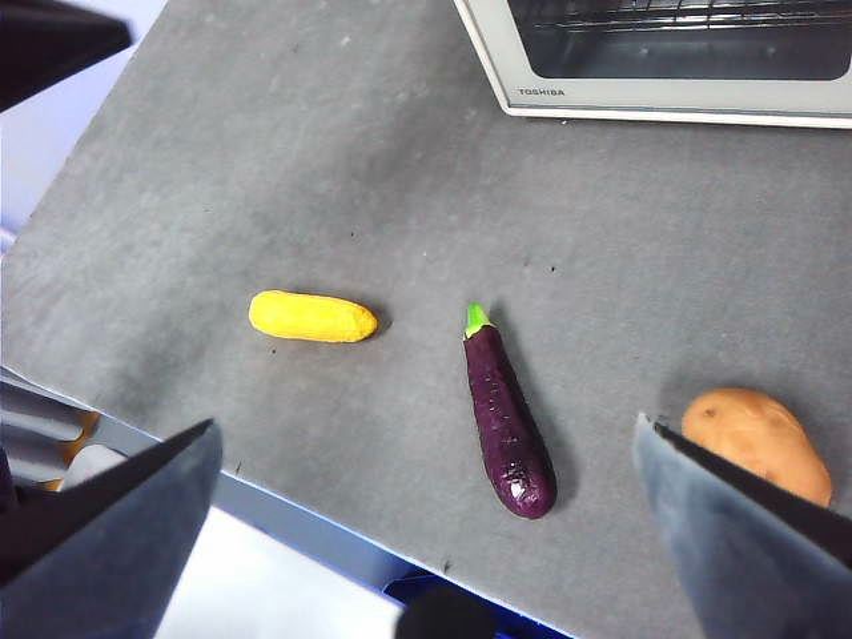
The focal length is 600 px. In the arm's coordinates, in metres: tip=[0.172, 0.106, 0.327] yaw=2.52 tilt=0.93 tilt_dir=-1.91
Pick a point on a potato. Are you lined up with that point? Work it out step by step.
Potato: pixel (758, 443)
Going straight down, the gripper lands at: (599, 579)
Offset right in the image ≈ 0.102 m
Offset up in the image ≈ 0.063 m
Image right, in the arm's axes = (cos(yaw), sin(yaw)) = (cos(2.52), sin(2.52)) = (-0.813, 0.582)
Image up, in the arm's axes = (-sin(yaw), cos(yaw)) = (-0.582, -0.813)
Move = offset right × image right + offset up × image up = 0.102 × (-0.813, 0.582) + 0.063 × (-0.582, -0.813) = (-0.120, 0.008) m
Goal = tip + move = (0.172, 0.106) + (-0.120, 0.008) = (0.052, 0.114) m
Length of the move = √((-0.120)² + 0.008²) = 0.120 m
Lined up (within 0.02 m)? 0.120 ≥ 0.02, so no
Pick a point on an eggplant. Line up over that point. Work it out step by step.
Eggplant: pixel (506, 420)
Going straight down, the gripper lands at: (599, 579)
Offset right in the image ≈ -0.048 m
Offset up in the image ≈ 0.101 m
Image right, in the arm's axes = (cos(yaw), sin(yaw)) = (cos(2.52), sin(2.52)) = (-0.813, 0.582)
Image up, in the arm's axes = (-sin(yaw), cos(yaw)) = (-0.582, -0.813)
Move = offset right × image right + offset up × image up = -0.048 × (-0.813, 0.582) + 0.101 × (-0.582, -0.813) = (-0.020, -0.110) m
Goal = tip + move = (0.172, 0.106) + (-0.020, -0.110) = (0.152, -0.004) m
Length of the move = √((-0.020)² + (-0.110)²) = 0.112 m
Already lined up (within 0.02 m)? 0.112 ≥ 0.02, so no
